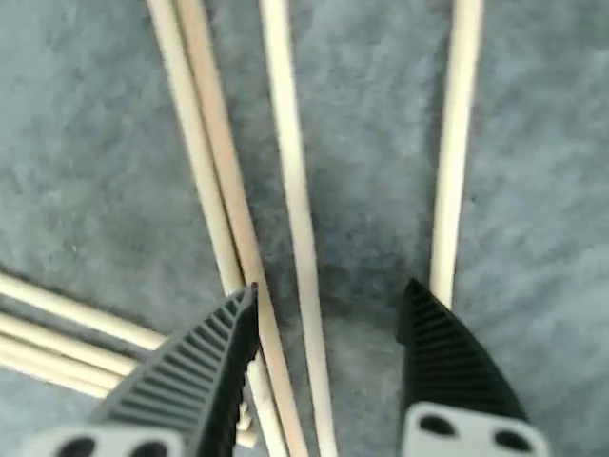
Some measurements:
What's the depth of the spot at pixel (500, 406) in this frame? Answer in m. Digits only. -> 0.082
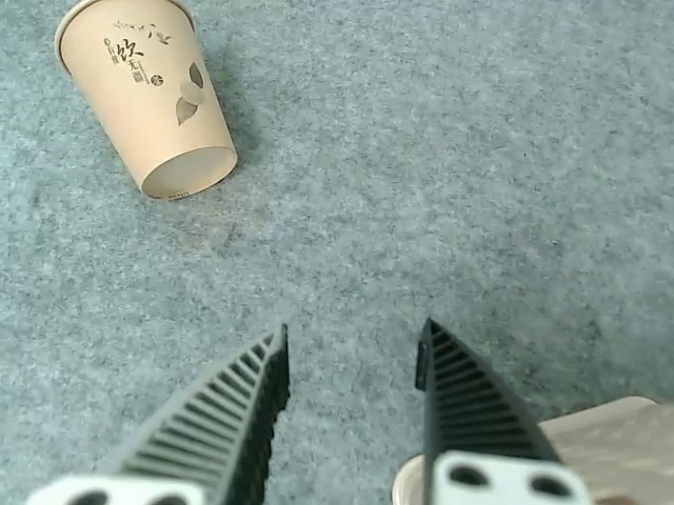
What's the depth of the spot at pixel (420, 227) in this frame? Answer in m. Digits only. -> 0.271
